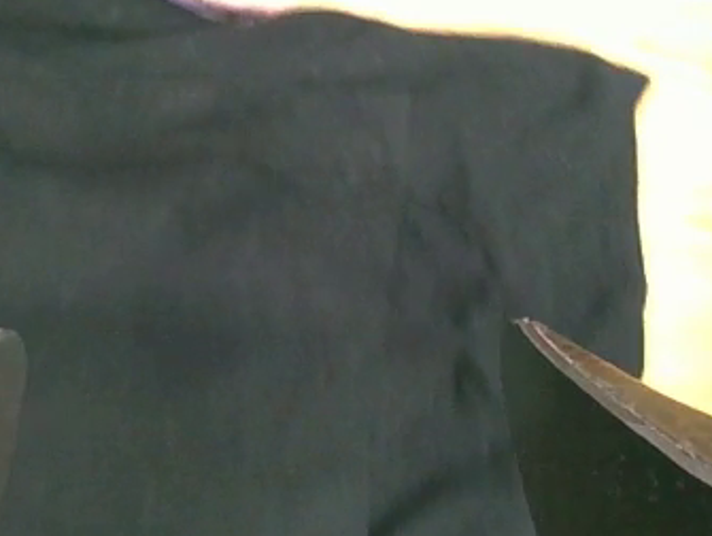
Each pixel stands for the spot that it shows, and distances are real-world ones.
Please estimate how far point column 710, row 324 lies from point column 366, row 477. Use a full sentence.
From point column 710, row 324 to point column 366, row 477 it is 13.7 cm.
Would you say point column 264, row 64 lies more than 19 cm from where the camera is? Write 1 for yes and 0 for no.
1
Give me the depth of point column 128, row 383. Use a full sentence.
Seen from the camera, point column 128, row 383 lies at a depth of 23.6 cm.
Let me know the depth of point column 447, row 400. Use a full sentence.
The camera is separated from point column 447, row 400 by 27.3 cm.
